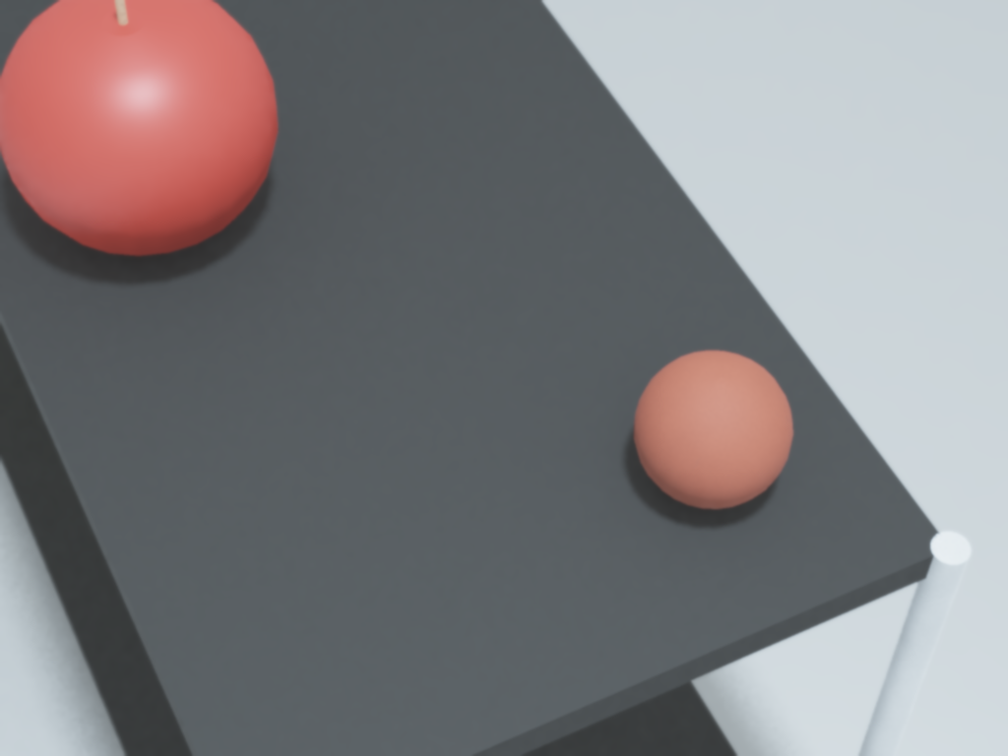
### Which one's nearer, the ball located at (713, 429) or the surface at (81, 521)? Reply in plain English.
The ball located at (713, 429) is nearer the lens.

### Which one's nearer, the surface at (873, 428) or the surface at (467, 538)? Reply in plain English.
The surface at (467, 538) is nearer the lens.

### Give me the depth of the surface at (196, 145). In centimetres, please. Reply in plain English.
Somewhere near 52.3 centimeters.

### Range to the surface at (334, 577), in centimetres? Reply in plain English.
Looks like 50.4 centimeters.

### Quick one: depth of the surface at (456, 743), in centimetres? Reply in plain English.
Around 47.6 centimeters.

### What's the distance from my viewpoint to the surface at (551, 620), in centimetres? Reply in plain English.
That's 49.8 centimeters.

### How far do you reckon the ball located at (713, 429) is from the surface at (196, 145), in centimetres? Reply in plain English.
Best guess: 15.3 centimeters.

